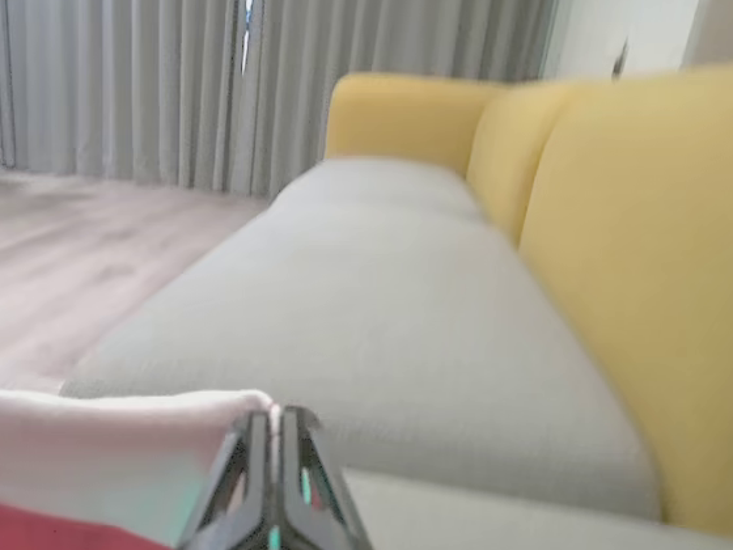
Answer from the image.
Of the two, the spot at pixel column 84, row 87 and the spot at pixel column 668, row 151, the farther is the spot at pixel column 84, row 87.
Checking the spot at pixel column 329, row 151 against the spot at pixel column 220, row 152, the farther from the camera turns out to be the spot at pixel column 220, row 152.
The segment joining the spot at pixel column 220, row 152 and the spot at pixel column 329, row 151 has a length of 1.10 m.
